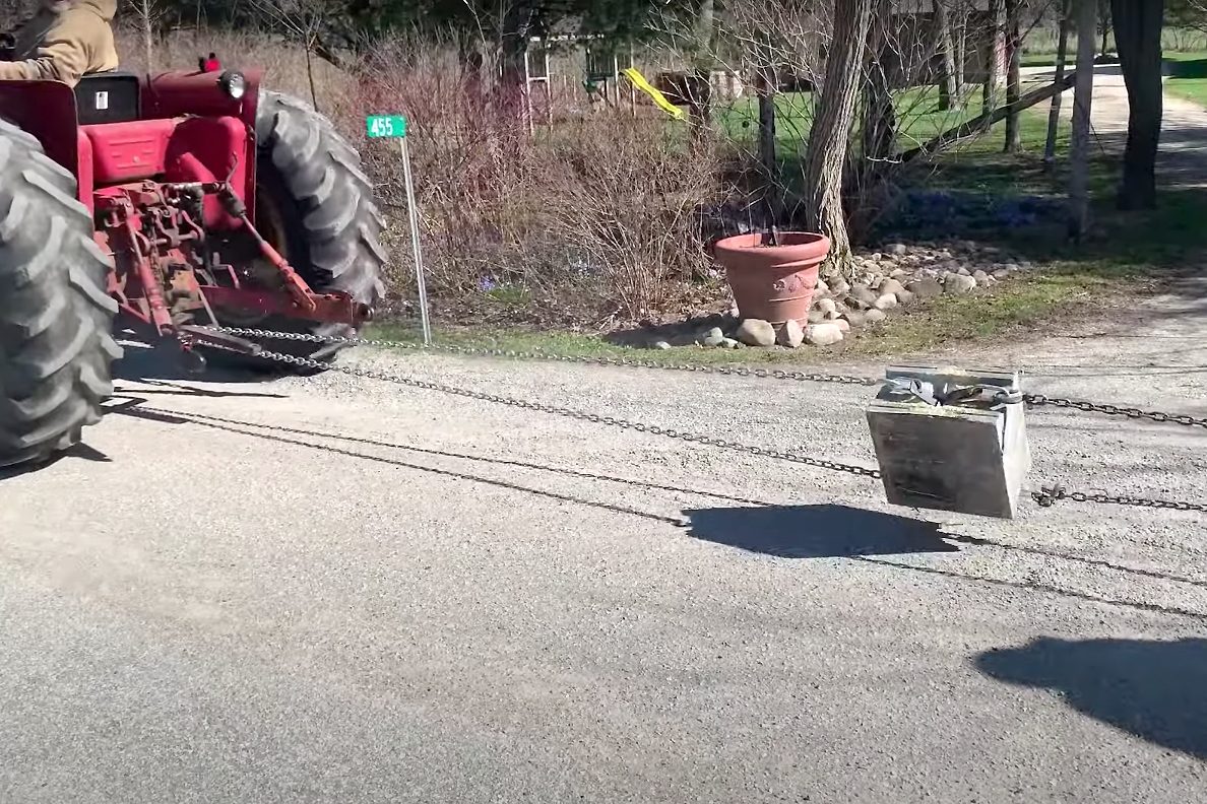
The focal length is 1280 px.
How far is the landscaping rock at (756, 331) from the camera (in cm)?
900.8
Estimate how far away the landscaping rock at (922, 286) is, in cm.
1070.3
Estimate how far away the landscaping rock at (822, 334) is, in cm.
907.8
